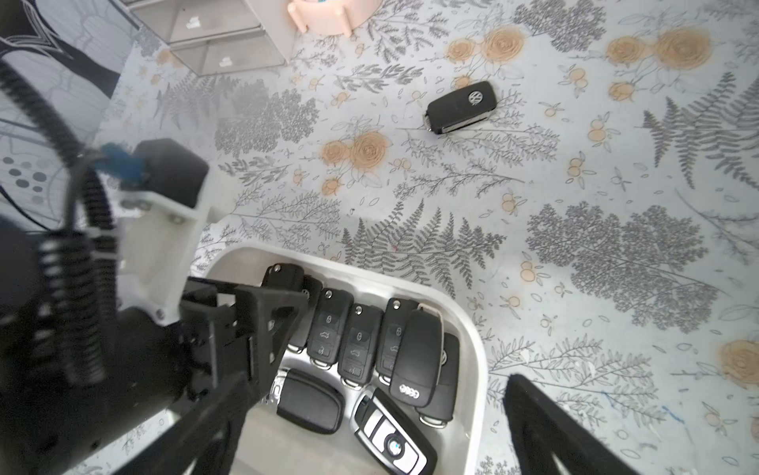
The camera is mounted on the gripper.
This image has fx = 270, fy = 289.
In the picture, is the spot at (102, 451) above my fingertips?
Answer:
Nope.
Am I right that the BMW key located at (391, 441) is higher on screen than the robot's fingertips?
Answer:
Nope.
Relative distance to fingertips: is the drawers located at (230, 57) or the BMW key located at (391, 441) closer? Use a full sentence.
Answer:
Of the drawers located at (230, 57) and the BMW key located at (391, 441), the fingers are closer to the BMW key.
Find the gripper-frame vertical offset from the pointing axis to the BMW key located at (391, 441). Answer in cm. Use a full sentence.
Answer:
The up/down offset of the BMW key located at (391, 441) from the tool axis, in the end effector's frame, is 14.7 cm down.
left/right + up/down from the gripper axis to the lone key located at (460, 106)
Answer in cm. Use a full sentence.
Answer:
To line the gripper up with the lone key located at (460, 106) in its own frame, it should move 8.0 cm to the right and 7.9 cm up.
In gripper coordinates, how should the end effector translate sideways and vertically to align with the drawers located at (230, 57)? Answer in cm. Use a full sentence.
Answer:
To line the gripper up with the drawers located at (230, 57) in its own frame, it should move 19.4 cm to the left and 12.9 cm up.
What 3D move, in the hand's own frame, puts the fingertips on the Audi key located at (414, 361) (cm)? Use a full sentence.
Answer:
The TCP reaches the Audi key located at (414, 361) after a tool-frame translation of 2.9 cm to the right, 8.4 cm down and 8.2 cm forward.
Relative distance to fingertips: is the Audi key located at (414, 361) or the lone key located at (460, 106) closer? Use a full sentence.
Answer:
Of the Audi key located at (414, 361) and the lone key located at (460, 106), the fingers are closer to the Audi key.
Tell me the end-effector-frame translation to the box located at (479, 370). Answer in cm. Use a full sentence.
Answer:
The hand-frame displacement from the fingertips to the box located at (479, 370) is 6.5 cm to the right, 5.7 cm down and 5.4 cm forward.
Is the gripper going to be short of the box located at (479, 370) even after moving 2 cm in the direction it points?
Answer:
yep
